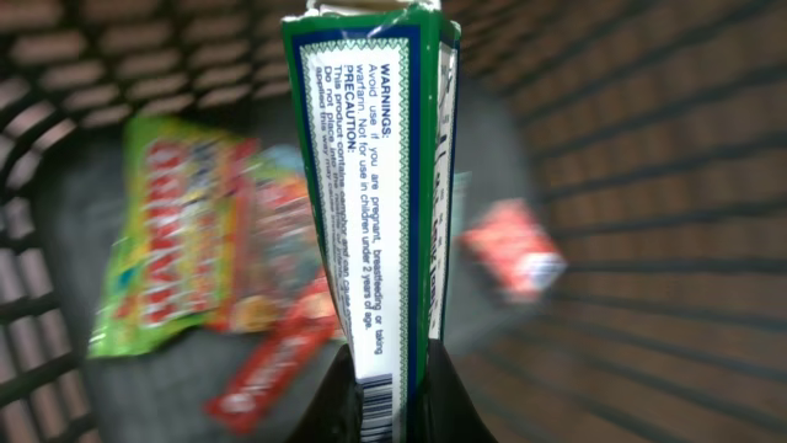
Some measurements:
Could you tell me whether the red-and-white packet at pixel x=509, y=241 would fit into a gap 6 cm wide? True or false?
false
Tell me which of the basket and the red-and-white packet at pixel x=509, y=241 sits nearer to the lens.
the basket
